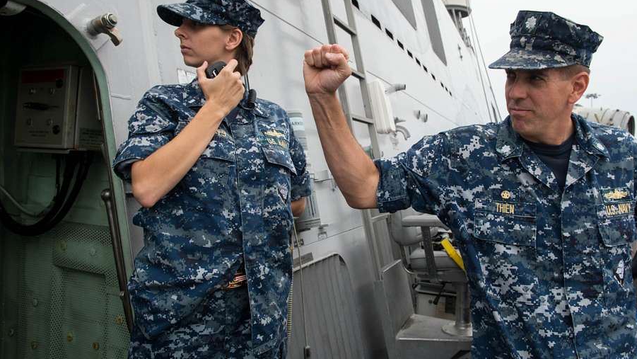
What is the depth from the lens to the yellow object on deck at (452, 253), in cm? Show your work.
Edges: (443, 237), (464, 269)
Physical span across the line of sight ≈ 18.5 cm
Apparent span = √((464 - 443)² + (269 - 237)²) = 38 px
Focal length ≈ 450 px
Distance = focal length × physical span / apparent span = 450 × 18.5 / 38 = 219.1 cm
